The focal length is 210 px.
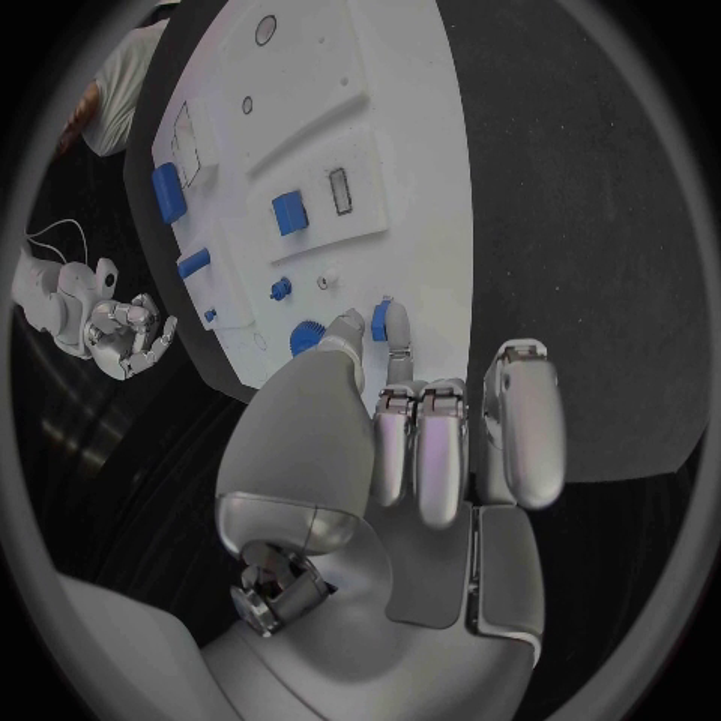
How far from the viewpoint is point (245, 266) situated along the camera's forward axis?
0.624ft

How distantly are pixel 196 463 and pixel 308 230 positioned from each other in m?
1.070

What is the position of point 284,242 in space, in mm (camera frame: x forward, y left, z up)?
(149, 64, 78)

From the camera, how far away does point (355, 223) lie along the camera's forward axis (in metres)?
0.120

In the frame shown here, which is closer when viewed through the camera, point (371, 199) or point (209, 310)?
point (371, 199)

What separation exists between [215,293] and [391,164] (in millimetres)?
241

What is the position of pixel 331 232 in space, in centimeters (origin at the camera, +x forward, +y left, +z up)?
(12.9, 2.2, 7.2)

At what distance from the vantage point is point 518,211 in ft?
0.280

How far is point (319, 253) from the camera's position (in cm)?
15.1

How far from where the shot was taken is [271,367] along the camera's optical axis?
0.273m

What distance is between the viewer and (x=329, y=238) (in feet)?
0.433

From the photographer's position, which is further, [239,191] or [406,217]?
[239,191]

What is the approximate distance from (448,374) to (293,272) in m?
0.153

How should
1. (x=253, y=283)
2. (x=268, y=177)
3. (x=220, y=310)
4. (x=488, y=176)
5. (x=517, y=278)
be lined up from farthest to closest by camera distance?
(x=220, y=310)
(x=253, y=283)
(x=268, y=177)
(x=517, y=278)
(x=488, y=176)

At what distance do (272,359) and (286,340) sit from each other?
0.051 metres

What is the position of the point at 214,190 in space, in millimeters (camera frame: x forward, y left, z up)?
(151, 158, 146)

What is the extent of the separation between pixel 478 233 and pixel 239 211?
0.670ft

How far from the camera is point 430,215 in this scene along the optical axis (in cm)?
10.7

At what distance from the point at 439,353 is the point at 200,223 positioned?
295 millimetres

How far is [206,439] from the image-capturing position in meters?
0.800

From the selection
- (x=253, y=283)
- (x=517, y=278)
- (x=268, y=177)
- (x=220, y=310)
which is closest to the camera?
(x=517, y=278)

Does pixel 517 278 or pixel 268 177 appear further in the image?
pixel 268 177

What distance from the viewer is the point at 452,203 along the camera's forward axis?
97 millimetres
